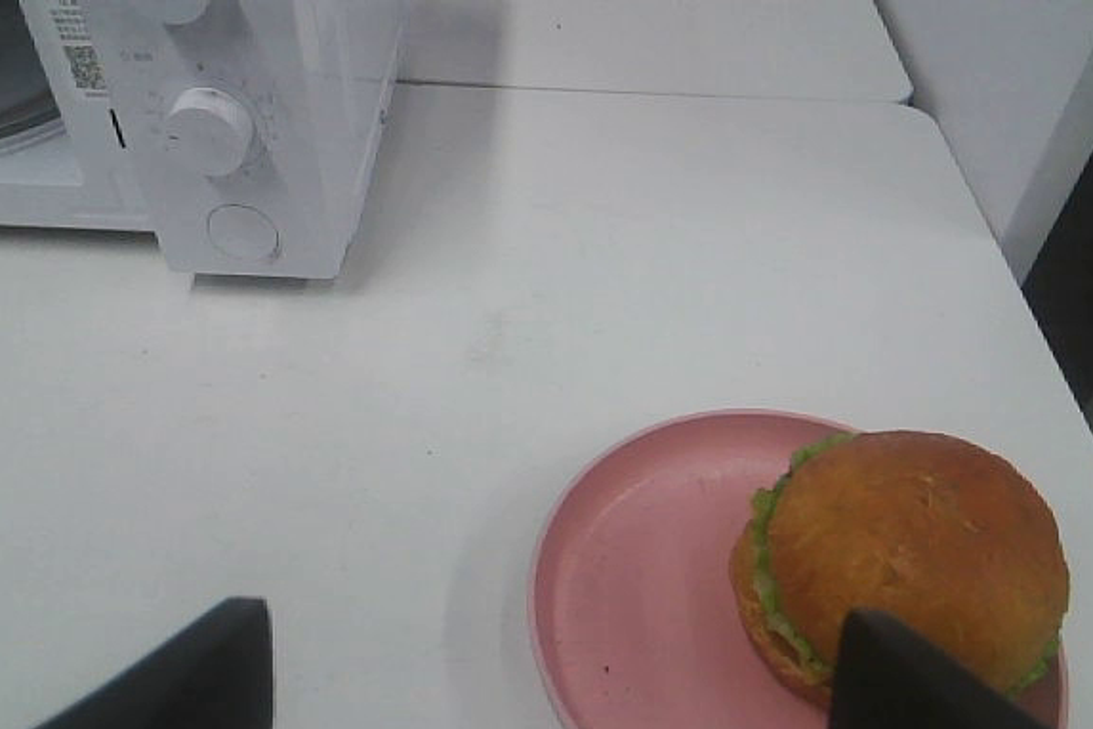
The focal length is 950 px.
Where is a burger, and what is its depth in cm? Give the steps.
Position in the image: (907, 554)
Edges: (731, 574), (1064, 561)
Apparent size = sqrt((1064 - 731)^2 + (574 - 561)^2) = 333 px
Actual size ≈ 11.7 cm
Depth = focal length * actual size / apparent size = 950 * 11.7 / 333 = 33.4 cm
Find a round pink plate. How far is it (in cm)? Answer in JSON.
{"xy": [659, 632], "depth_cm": 38.8}
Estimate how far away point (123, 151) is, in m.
0.47
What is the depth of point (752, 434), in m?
0.44
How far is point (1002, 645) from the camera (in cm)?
31.1
